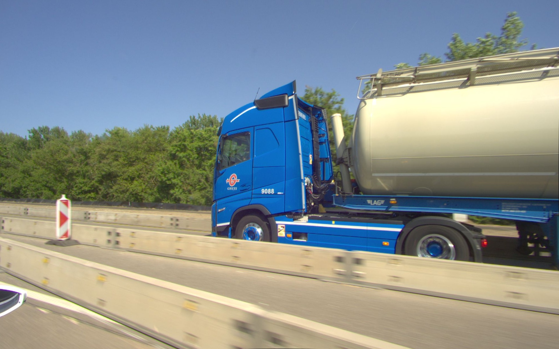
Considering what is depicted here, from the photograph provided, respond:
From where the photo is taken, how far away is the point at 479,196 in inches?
208

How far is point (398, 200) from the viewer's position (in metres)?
5.81

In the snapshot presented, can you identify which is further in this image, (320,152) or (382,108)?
(320,152)

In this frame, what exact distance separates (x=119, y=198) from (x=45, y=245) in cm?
2473

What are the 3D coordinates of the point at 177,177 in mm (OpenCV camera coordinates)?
(-9736, -236, 27248)

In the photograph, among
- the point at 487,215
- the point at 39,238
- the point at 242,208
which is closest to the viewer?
the point at 487,215

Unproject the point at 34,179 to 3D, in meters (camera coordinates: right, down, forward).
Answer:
(-33.09, -0.05, 38.58)

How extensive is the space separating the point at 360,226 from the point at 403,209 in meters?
0.94

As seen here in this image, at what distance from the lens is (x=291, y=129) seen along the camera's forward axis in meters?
6.39

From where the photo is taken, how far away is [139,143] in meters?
30.1

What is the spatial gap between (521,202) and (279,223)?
4486mm

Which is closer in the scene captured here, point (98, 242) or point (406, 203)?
point (406, 203)

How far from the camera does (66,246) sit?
24.1 ft

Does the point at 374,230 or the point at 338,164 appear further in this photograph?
the point at 338,164

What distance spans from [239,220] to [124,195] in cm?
2689

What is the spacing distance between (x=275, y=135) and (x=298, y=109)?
758 millimetres

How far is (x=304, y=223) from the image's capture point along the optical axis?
6.13m

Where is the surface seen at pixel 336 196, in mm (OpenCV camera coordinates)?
(1350, 382, 6867)

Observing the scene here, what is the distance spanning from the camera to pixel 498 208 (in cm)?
512

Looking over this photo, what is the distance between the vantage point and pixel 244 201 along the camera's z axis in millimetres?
6779

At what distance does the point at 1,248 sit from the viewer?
16.7 ft

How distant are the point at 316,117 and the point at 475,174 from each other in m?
3.08

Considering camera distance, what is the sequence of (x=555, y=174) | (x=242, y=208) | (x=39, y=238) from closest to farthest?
(x=555, y=174)
(x=242, y=208)
(x=39, y=238)
